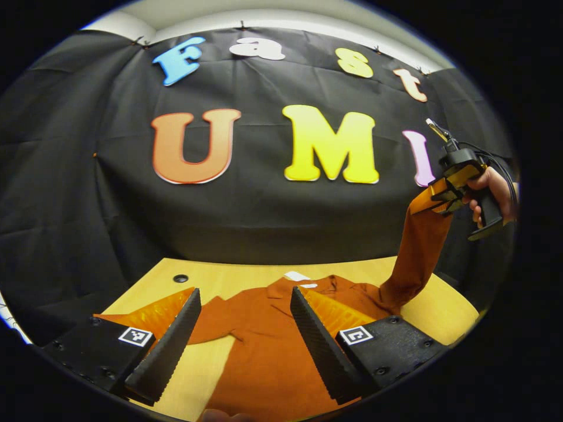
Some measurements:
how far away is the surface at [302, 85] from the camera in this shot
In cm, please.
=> 53.9 cm
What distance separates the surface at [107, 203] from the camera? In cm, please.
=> 47.1 cm
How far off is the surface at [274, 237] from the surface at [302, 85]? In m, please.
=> 0.633 m
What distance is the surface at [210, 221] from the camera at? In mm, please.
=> 579 mm
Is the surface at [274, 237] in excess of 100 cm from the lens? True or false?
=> false
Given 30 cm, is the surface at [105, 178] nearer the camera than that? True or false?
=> false
